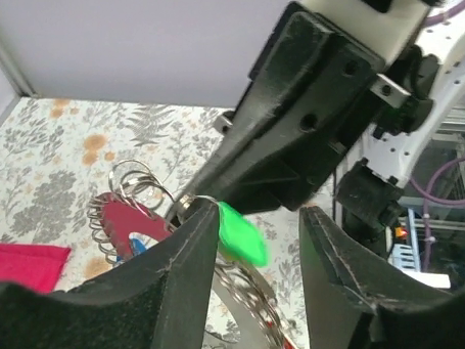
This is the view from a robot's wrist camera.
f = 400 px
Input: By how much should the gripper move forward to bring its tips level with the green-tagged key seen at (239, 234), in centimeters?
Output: 1.2 centimeters
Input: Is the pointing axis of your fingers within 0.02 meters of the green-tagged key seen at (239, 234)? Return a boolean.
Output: false
